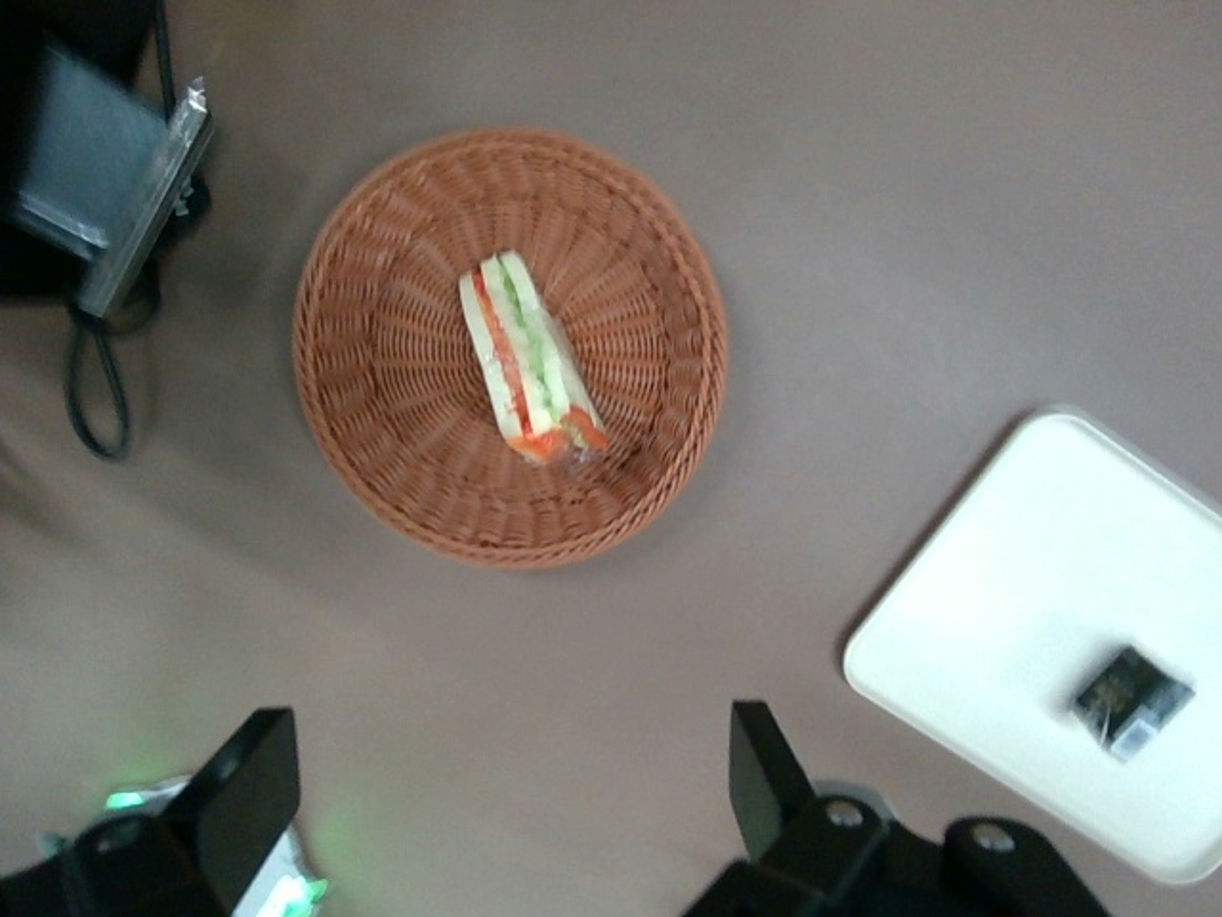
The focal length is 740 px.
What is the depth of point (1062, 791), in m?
0.61
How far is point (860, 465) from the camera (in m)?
0.56
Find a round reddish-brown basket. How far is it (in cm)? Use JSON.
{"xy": [388, 371], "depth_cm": 55.1}
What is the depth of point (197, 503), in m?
0.59
